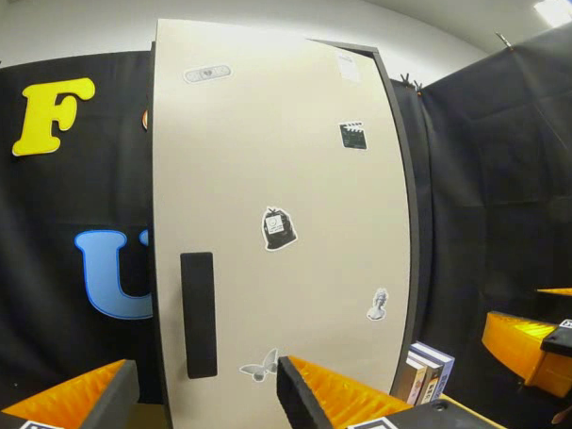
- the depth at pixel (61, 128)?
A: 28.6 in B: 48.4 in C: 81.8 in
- A
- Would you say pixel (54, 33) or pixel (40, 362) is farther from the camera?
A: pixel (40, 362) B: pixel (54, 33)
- B
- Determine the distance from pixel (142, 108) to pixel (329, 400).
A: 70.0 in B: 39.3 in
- B
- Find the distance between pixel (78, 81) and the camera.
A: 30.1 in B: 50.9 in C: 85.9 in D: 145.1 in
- A
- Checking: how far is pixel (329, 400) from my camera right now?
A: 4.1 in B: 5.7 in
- A
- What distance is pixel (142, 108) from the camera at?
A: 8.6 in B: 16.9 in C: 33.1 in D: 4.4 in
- C
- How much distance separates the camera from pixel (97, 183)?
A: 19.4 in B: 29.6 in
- B
